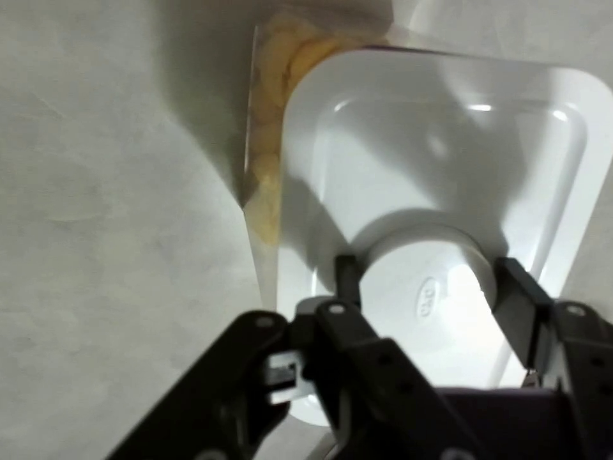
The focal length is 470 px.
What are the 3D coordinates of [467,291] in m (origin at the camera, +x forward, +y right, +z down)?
(0.160, 0.056, 0.022)

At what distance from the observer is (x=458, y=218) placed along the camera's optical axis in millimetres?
160

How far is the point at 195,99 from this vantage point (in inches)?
11.32

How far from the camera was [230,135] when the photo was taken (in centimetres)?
30.4

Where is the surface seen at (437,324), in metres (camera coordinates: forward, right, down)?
(0.164, 0.047, 0.034)

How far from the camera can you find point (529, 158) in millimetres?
152

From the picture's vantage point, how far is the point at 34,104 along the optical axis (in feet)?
0.894

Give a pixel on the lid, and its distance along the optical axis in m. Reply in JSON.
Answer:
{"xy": [421, 160], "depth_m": 0.150}

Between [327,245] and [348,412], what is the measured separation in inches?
2.67

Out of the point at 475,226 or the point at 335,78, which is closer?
the point at 335,78

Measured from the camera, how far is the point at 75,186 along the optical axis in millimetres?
301

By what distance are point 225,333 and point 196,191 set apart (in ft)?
0.714

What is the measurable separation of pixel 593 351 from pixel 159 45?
0.847ft

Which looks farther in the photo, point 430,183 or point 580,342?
point 430,183

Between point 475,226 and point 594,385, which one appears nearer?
point 594,385

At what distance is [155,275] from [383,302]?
0.756ft

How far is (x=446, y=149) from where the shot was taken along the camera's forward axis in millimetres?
149

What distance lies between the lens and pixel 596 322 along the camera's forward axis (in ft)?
0.376
